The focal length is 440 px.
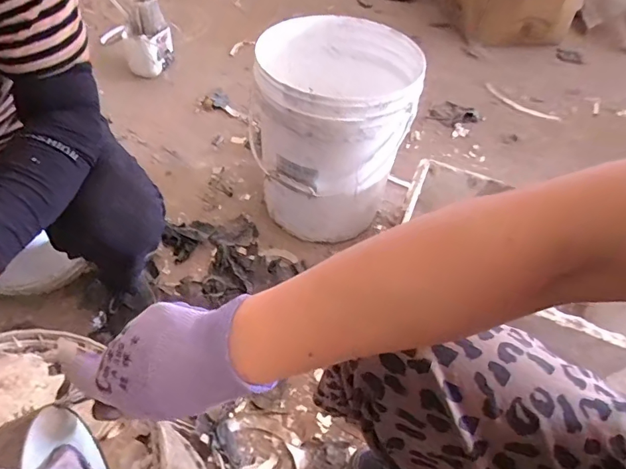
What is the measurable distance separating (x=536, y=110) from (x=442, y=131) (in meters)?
0.425

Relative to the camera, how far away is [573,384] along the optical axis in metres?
0.386

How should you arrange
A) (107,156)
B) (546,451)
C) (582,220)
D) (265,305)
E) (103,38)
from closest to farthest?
(582,220)
(265,305)
(546,451)
(107,156)
(103,38)

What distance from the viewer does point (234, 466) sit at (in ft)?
2.384

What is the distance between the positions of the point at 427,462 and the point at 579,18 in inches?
95.72

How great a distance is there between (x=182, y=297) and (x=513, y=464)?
2.293ft

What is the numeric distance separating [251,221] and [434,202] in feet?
1.403

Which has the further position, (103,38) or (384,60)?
(103,38)

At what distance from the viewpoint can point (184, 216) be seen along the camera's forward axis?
1046 millimetres

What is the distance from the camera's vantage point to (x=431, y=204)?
100.6 centimetres

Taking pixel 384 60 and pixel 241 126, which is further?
pixel 241 126

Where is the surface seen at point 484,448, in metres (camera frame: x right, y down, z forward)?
(0.139, 0.173, 0.366)

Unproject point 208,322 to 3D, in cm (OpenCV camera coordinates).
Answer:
(-7.1, 5.9, 29.2)

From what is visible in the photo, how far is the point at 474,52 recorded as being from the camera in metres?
1.936

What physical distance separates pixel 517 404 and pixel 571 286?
0.178m

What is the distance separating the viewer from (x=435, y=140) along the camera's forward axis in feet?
4.433

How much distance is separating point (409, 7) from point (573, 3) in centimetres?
72.3

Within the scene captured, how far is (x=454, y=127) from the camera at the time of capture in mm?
1405

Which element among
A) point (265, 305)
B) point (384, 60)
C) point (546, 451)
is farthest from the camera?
point (384, 60)

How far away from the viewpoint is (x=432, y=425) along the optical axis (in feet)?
1.214

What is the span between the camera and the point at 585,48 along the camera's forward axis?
6.482 feet

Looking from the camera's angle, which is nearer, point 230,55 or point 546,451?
point 546,451

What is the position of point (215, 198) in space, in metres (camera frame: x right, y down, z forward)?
(-0.247, -0.092, 1.087)
